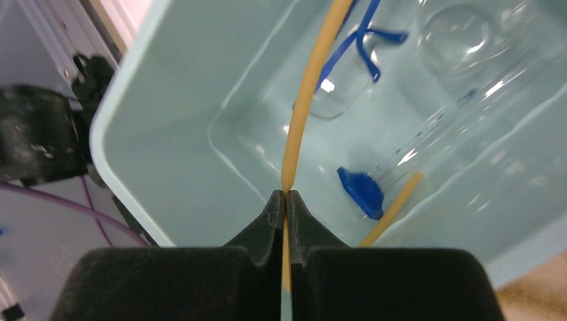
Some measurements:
Of point [164, 29] and point [530, 65], the more remote from the camera is point [530, 65].
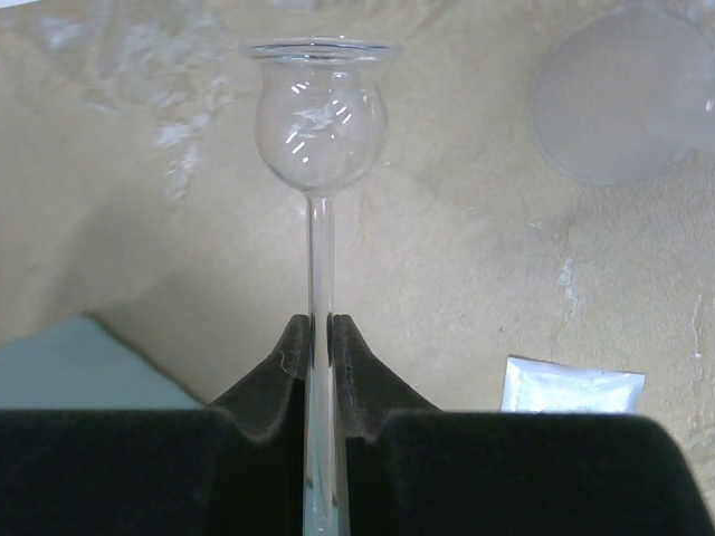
Of point [453, 326] and point [503, 159], the more remote from the camera is point [453, 326].
